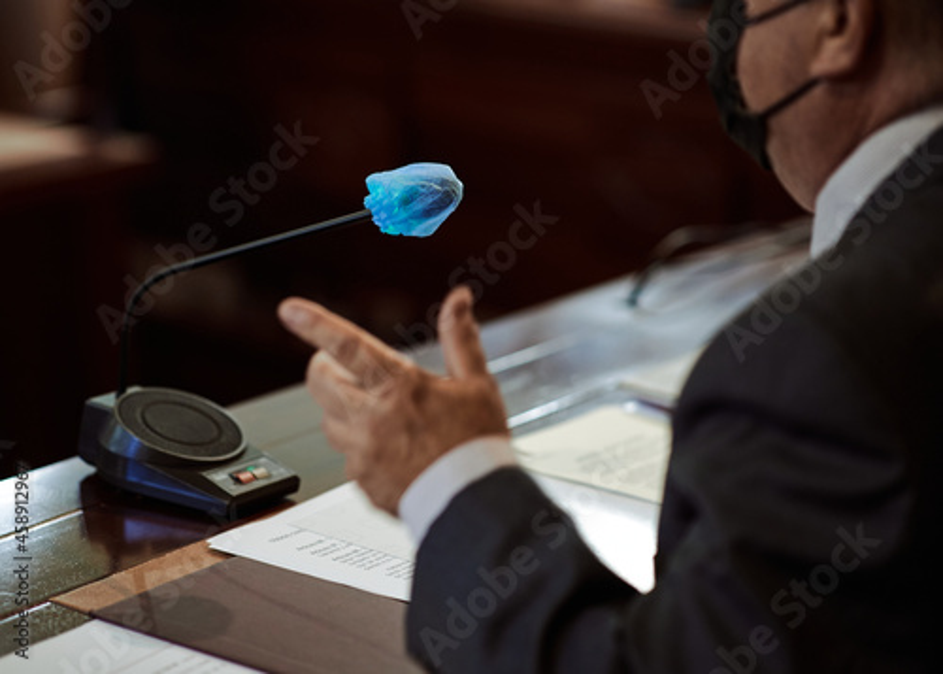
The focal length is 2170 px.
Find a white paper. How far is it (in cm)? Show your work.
Location: (391, 550)
Opposite edges: (210, 546), (662, 478)
Size in pixels = √((662 - 210)² + (546 - 478)²) = 457 px
Actual size ≈ 37.2 cm
Distance = focal length × actual size / size in pixels = 2170 × 37.2 / 457 = 176.6 cm
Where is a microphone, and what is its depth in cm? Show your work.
Location: (197, 423)
Opposite edges: (129, 488), (430, 167)
Size in pixels = √((430 - 129)² + (488 - 167)²) = 440 px
Actual size ≈ 35.9 cm
Distance = focal length × actual size / size in pixels = 2170 × 35.9 / 440 = 177.1 cm
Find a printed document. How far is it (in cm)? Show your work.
Location: (604, 452)
Opposite edges: (515, 446), (668, 455)
Size in pixels = √((668 - 515)² + (455 - 446)²) = 153 px
Actual size ≈ 13.9 cm
Distance = focal length × actual size / size in pixels = 2170 × 13.9 / 153 = 197.1 cm
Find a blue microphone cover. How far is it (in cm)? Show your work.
Location: (413, 199)
Opposite edges: (366, 206), (463, 187)
Size in pixels = √((463 - 366)² + (206 - 187)²) = 99 px
Actual size ≈ 7.2 cm
Distance = focal length × actual size / size in pixels = 2170 × 7.2 / 99 = 157.8 cm
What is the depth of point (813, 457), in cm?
132.1
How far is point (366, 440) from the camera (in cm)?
142.2
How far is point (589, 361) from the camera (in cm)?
225.7
